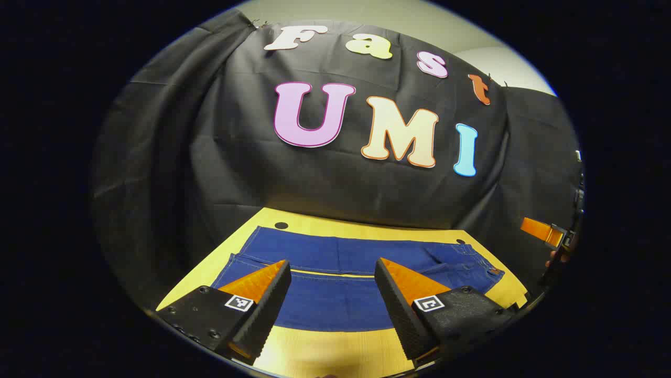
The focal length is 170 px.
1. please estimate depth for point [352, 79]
roughly 51.4 centimetres
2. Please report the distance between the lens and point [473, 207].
roughly 65.4 centimetres
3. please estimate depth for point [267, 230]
roughly 54.9 centimetres
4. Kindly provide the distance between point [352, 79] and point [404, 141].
roughly 34.9 centimetres
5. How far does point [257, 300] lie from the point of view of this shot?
roughly 7.0 centimetres
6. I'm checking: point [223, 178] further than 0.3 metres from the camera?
yes
